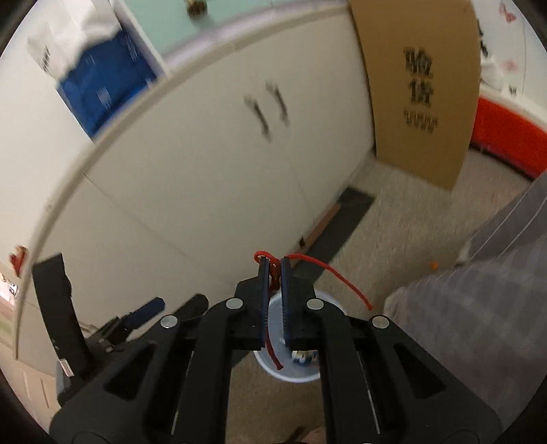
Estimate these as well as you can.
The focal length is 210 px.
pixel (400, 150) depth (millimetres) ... 813
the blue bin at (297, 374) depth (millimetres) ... 430
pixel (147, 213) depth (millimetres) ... 375
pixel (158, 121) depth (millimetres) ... 315
